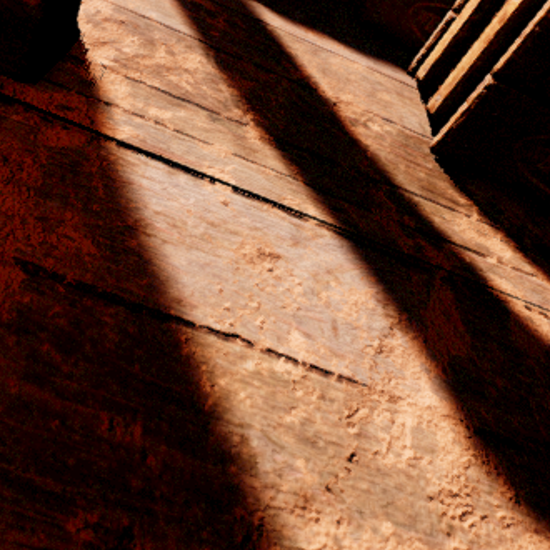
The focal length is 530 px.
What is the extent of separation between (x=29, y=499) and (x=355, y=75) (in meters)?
1.76

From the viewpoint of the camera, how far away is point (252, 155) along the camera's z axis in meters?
1.32

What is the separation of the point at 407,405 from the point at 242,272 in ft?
1.20

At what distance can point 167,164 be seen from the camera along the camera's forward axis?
3.73 ft

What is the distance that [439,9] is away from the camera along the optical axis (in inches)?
92.4

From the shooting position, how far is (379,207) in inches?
56.6

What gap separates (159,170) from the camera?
111 cm

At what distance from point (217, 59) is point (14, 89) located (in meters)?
0.73

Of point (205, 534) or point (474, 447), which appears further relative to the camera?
point (474, 447)

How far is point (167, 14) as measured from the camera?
5.35 feet

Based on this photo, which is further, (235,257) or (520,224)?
(520,224)

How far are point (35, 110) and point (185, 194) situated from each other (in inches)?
14.6

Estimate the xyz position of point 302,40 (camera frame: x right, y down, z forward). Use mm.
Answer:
(108, -907, 1966)

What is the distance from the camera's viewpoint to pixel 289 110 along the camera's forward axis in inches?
62.4

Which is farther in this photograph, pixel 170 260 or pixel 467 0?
pixel 467 0

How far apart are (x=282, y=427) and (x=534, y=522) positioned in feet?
1.46

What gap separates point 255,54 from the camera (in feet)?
5.66

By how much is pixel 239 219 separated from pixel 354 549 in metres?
0.60

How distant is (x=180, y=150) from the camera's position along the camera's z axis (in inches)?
46.5

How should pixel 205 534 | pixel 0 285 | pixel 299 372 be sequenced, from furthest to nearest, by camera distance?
pixel 299 372 > pixel 0 285 > pixel 205 534

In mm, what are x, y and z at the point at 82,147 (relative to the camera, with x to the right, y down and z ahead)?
(-401, -265, 1042)

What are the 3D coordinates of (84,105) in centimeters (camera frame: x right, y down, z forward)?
(-43, -38, 112)

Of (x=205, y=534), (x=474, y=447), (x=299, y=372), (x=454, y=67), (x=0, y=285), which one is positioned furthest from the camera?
(x=454, y=67)
